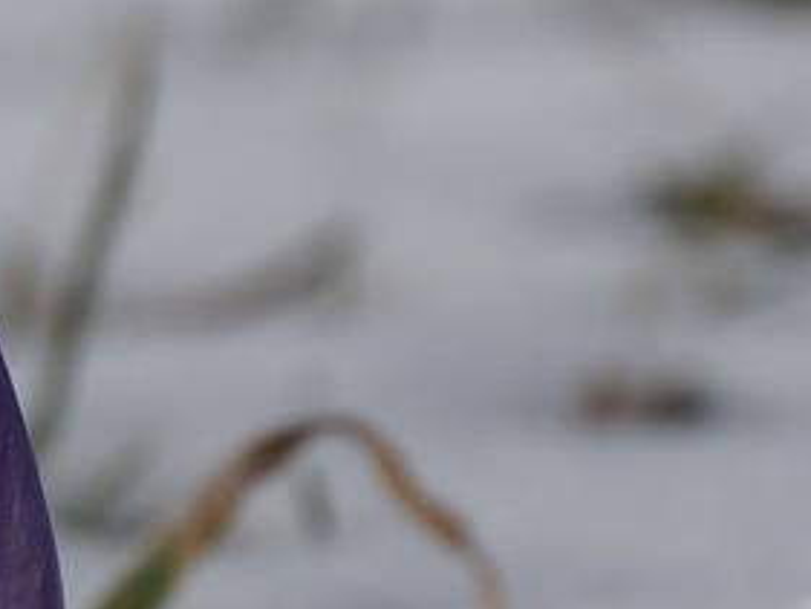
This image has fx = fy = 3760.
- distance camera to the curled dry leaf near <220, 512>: 33.6 cm
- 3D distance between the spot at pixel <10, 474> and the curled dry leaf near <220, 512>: 9.1 cm
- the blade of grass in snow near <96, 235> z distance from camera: 40.3 cm
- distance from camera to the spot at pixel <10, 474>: 24.6 cm
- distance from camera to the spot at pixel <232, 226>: 56.5 cm
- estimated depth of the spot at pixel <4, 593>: 24.7 cm
